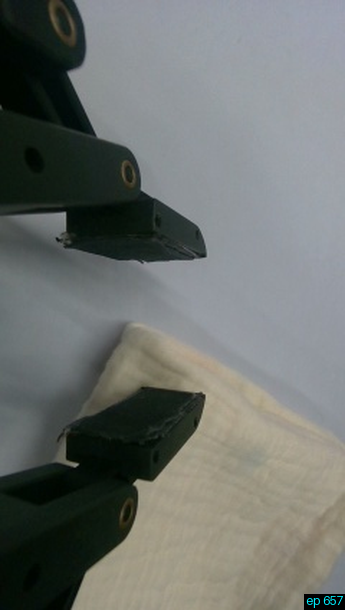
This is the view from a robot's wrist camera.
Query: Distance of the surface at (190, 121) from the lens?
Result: 13.6 cm.
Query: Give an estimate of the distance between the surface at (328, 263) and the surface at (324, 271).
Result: 0.6 cm.
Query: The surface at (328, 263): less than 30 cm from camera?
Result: Yes.
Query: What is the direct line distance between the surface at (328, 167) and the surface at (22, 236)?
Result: 16.6 cm.
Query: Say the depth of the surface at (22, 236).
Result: 10.9 cm.
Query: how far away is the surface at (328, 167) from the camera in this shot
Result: 17.6 cm.
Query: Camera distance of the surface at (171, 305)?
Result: 13.7 cm.
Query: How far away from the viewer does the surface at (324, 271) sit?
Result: 18.0 cm.
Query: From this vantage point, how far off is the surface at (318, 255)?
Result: 17.7 cm.
